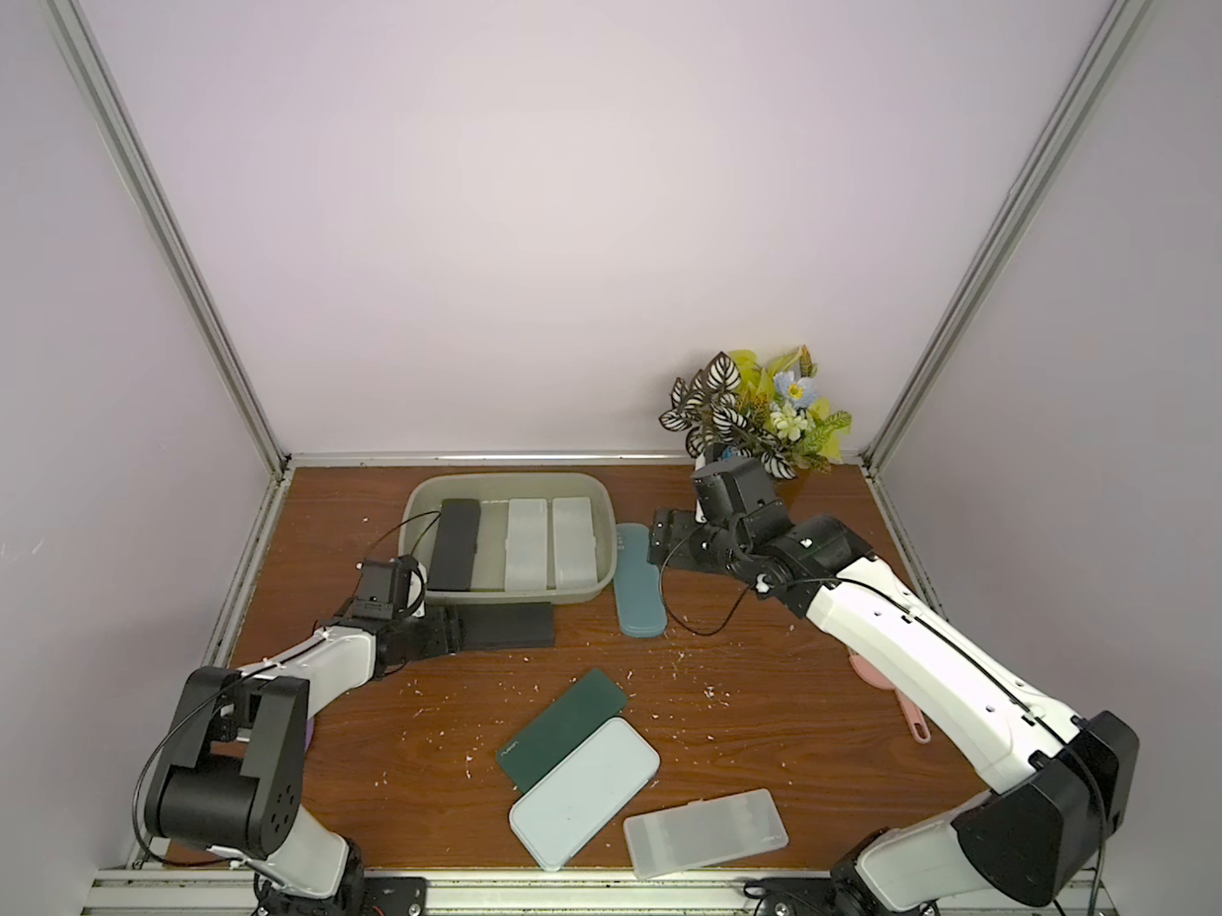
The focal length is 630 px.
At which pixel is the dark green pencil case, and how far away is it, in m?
(581, 713), 0.898 m
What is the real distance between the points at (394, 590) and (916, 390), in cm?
94.9
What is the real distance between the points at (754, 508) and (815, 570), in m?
0.08
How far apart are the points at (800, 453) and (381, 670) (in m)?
0.67
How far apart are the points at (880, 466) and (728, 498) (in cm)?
83.0
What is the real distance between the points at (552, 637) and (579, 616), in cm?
6.8
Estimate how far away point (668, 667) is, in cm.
95.6
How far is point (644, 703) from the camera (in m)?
0.92
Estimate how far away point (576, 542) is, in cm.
107.6
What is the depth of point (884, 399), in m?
1.15
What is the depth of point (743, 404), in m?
0.93
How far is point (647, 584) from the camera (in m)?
1.03
